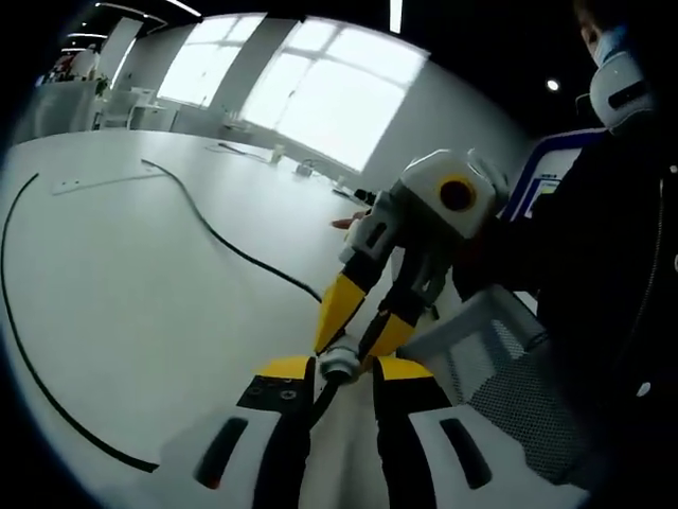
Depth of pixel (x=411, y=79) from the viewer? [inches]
It's roughly 72.5 inches from the lens.
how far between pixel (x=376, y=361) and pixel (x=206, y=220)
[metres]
About 0.352 metres apart.
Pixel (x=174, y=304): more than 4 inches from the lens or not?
Yes.
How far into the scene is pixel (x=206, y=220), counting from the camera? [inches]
12.8 inches, roughly.
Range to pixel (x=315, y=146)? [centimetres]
Close to 227.6 centimetres.
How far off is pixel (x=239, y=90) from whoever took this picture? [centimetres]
About 210.3 centimetres from the camera.
